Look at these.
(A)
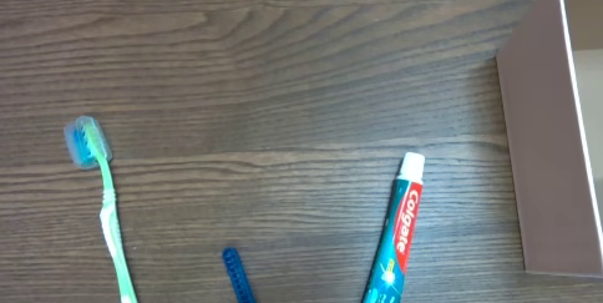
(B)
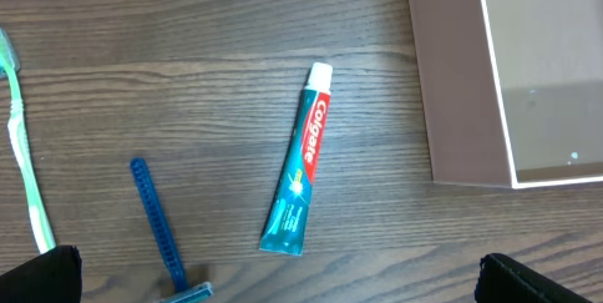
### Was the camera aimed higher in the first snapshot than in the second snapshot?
yes

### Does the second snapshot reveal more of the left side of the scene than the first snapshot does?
no

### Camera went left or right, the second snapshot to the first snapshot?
left

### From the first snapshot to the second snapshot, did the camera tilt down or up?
down

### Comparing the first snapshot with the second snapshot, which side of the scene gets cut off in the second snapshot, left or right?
left

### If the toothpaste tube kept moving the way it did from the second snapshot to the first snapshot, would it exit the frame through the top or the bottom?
the bottom

